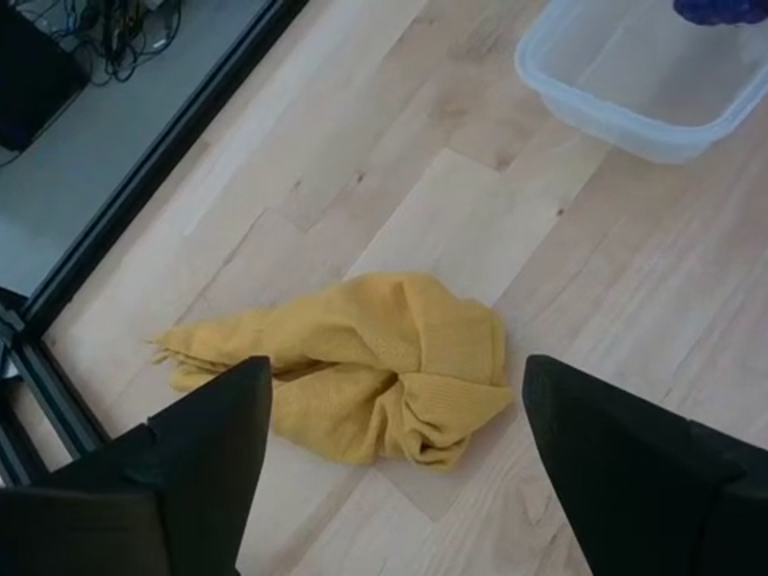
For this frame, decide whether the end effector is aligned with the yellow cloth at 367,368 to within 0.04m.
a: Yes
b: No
b

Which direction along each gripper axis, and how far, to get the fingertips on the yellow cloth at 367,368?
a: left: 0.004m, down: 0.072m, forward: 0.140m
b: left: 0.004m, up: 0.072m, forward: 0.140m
a

